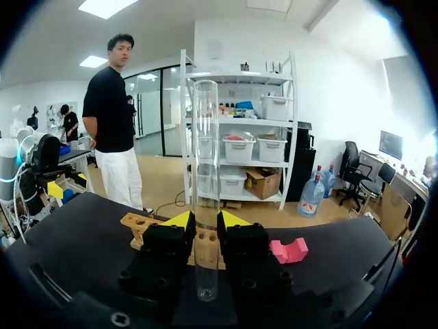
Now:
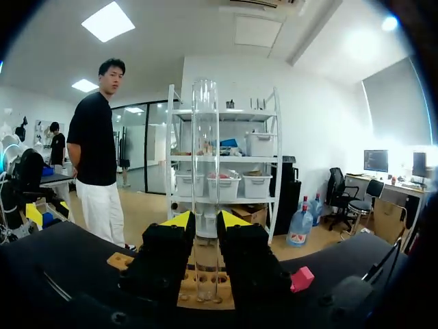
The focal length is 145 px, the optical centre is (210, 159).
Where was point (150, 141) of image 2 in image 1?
[166, 105]
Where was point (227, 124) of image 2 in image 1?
[243, 86]
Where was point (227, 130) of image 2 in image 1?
[243, 92]
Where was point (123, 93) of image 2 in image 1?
[134, 63]
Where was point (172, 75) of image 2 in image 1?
[183, 39]
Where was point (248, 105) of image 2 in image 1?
[263, 68]
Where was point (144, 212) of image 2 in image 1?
[162, 175]
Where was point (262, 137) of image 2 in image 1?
[278, 101]
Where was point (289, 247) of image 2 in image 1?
[299, 215]
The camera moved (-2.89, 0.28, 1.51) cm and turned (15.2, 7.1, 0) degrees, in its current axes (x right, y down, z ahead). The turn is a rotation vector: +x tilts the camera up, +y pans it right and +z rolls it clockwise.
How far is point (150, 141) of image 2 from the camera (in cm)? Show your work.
In image 1: (166, 105)
Lens distortion: too large to triangulate
Depth ≈ 331.0 cm
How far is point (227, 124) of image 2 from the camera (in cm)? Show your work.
In image 1: (243, 86)
Lens distortion: too large to triangulate
Depth ≈ 184.5 cm
